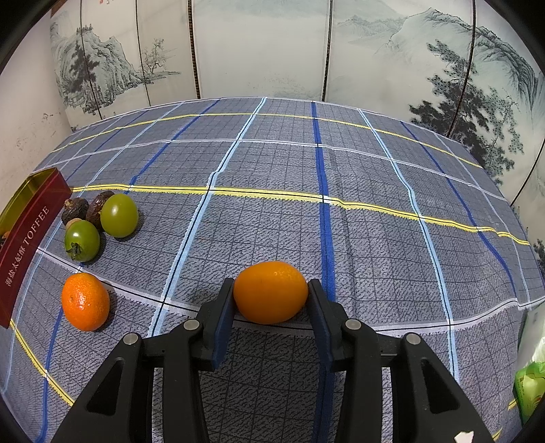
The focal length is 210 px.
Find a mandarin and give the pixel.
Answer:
(85, 301)

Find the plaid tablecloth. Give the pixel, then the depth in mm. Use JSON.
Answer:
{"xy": [306, 204], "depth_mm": 175}

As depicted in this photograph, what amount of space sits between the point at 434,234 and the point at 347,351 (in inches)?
6.34

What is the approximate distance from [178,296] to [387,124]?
439 millimetres

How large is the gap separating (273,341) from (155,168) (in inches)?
8.82

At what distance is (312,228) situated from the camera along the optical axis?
0.158m

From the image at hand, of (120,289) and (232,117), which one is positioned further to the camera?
(232,117)

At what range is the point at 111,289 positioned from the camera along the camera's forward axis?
0.121m

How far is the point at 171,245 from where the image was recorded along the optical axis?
0.485 ft

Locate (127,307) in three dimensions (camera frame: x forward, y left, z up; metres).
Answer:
(0.114, 0.099, -0.053)

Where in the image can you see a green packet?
(529, 388)

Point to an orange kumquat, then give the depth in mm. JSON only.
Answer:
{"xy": [270, 292], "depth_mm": 96}

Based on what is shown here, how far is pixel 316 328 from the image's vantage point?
87mm

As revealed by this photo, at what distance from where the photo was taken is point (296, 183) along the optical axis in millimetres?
193

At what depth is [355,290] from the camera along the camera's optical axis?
125 millimetres

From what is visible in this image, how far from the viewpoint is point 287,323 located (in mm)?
112

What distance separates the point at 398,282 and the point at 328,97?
73.5 centimetres

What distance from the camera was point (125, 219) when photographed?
13.8 cm

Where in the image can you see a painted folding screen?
[258,47]

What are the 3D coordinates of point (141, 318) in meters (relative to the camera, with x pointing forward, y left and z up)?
(0.110, 0.084, -0.057)

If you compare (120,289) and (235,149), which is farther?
(235,149)

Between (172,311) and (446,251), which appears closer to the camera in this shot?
(172,311)
